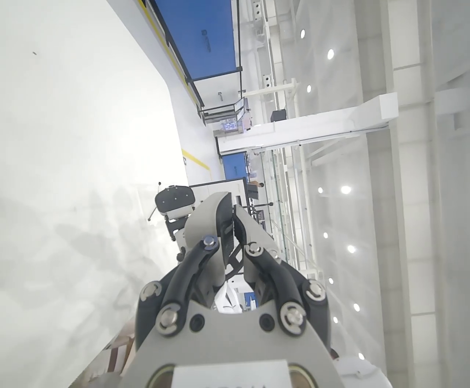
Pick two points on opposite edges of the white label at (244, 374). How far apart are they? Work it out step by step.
Real span ≈ 3.2 cm
Opposite edges: (173, 374), (288, 374)
Span in the image = 288 − 173 = 115 px
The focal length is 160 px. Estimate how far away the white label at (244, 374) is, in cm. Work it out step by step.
Distance = focal length × real span ÷ span in the image = 160 × 3.2 ÷ 115 = 4.5 cm
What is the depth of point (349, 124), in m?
2.732
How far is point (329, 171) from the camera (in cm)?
367.0
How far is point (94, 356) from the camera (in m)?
0.198
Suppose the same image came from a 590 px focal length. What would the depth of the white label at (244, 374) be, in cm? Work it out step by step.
Distance = focal length × real span ÷ span in the image = 590 × 3.2 ÷ 115 = 16.4 cm
